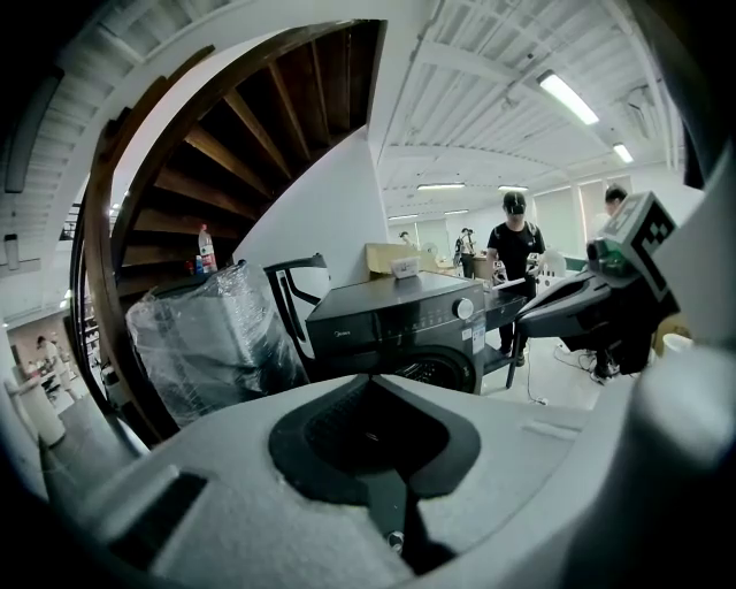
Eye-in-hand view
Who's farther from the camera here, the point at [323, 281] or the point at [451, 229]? the point at [451, 229]
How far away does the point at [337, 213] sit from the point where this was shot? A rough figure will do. ~6 ft
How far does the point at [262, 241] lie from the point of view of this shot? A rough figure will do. ~5 ft
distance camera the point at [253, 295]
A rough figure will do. ~2 ft
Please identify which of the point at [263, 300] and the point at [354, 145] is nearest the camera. the point at [263, 300]
